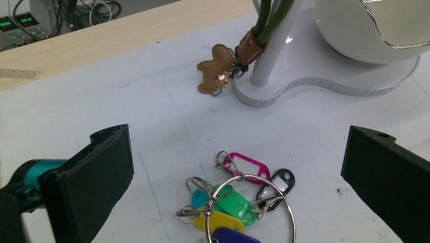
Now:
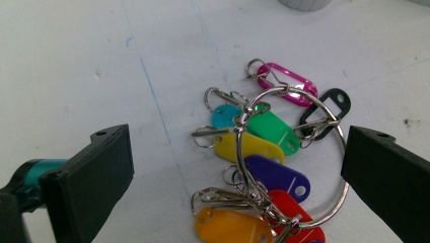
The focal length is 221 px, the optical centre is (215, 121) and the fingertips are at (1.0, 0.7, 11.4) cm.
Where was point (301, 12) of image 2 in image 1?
[257, 108]
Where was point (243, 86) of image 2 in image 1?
[214, 171]
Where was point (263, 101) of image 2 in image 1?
[227, 185]
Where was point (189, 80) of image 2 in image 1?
[175, 169]
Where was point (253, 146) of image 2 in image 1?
[220, 220]
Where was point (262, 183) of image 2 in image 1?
out of view
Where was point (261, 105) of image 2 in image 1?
[225, 188]
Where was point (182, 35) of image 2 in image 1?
[169, 134]
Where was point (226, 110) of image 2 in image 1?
[201, 193]
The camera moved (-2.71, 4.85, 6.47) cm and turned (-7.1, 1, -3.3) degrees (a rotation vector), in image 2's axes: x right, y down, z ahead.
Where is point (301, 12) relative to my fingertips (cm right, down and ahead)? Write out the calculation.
Same point in image 1: (257, 108)
Lens distortion: small
Corrected for the turn = (257, 108) rotated by (7.1, -1, 3.3) degrees = (255, 83)
Parallax in y = 83 − 12 = 71 px
Pixels from centre = 83 − 121 = -38 px
Depth = (focal length × move down − pixels from centre × move ahead) / parallax = (221 × 4.85 − (-38) × 6.47) / 71 = (1071.85 − (-245.86)) / 71 = 1317.71 / 71 = 18.6 cm
Right of the camera ≈ 7.4 cm
Down from the camera ≈ -9.3 cm
Offset = (right, down, depth) − fingertips = (7.4, -9.3, 18.6) − (1.0, 0.7, 11.4) = (6.4, -10.0, 7.2) cm
Between the fingers? no
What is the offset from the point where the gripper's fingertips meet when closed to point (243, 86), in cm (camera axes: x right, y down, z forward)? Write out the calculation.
Same point in image 1: (214, 171)
Lens distortion: small
Corrected for the turn = (214, 171) rotated by (7.1, -1, 3.3) degrees = (208, 143)
Parallax in y = 143 − 86 = 57 px
Pixels from centre = 143 − 121 = 22 px
Depth = (focal length × move down − pixels from centre × move ahead) / parallax = (221 × 4.85 − 22 × 6.47) / 57 = (1071.85 − 142.34) / 57 = 929.51 / 57 = 16.3 cm
Right of the camera = (x − centre x) × depth / focal length = (243 − 215) × 16.3 / 221 = 2.1 cm
Down from the camera = (y − centre y) × depth / focal length = (86 − 121) × 16.3 / 221 = -2.6 cm
Offset = (right, down, depth) − fingertips = (2.1, -2.6, 16.3) − (1.0, 0.7, 11.4) = (1.1, -3.3, 4.9) cm
Between the fingers? no
